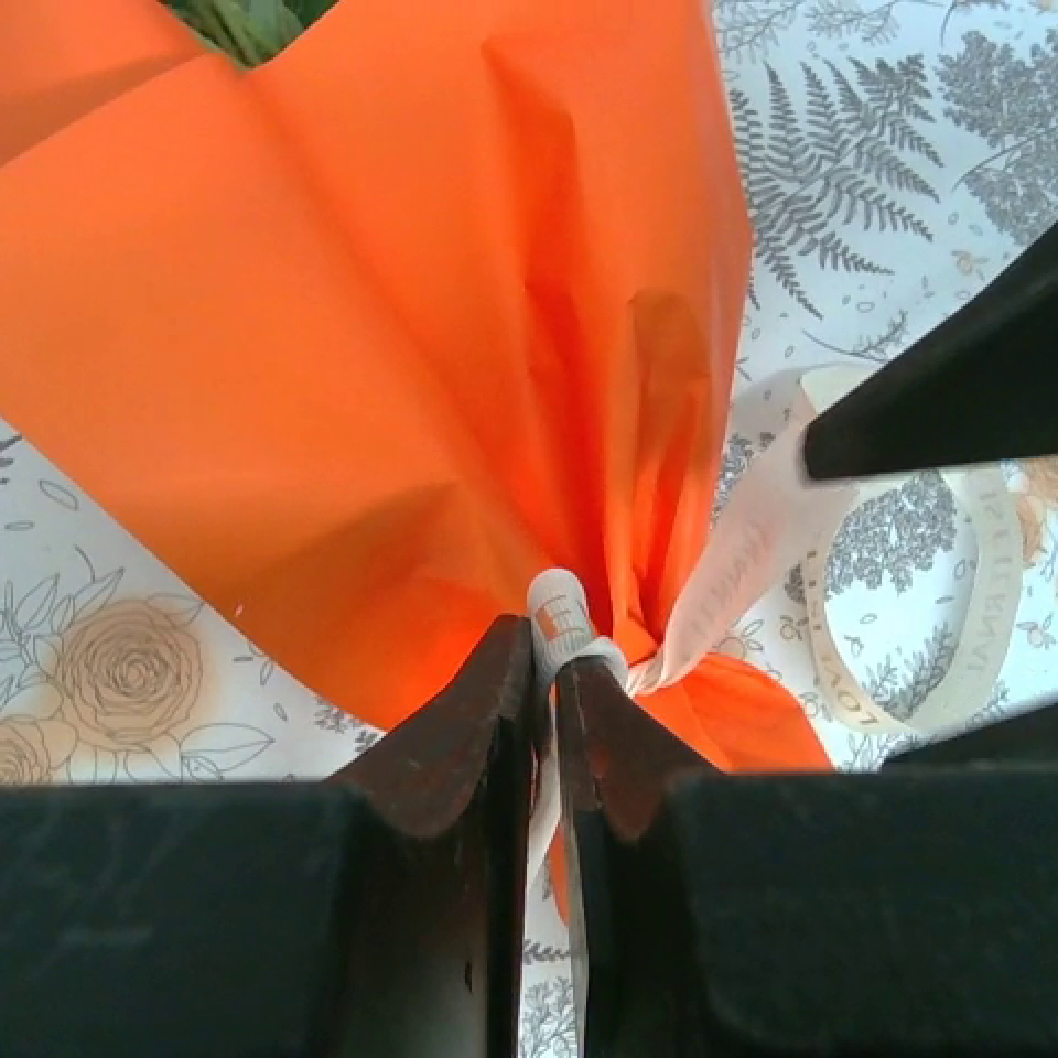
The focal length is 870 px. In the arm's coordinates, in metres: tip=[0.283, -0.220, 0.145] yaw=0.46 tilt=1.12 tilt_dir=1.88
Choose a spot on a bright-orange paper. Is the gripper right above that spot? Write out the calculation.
Bright-orange paper: at (369, 314)
Spot straight below the gripper: (541, 639)
Gap right in the picture ≈ -0.029 m
Gap up in the picture ≈ 0.076 m
Picture right, in the arm's axes = (cos(yaw), sin(yaw)) = (cos(0.46), sin(0.46)) = (0.896, 0.444)
Picture up, in the arm's axes = (-sin(yaw), cos(yaw)) = (-0.444, 0.896)
Move = gap right × picture right + gap up × picture up = -0.029 × (0.896, 0.444) + 0.076 × (-0.444, 0.896) = (-0.060, 0.055) m
Target = tip + move = (0.283, -0.220) + (-0.060, 0.055) = (0.223, -0.165) m
Distance to move = √((-0.060)² + 0.055²) = 0.081 m
Lined up (within 0.02 m)? 0.081 ≥ 0.02, so no
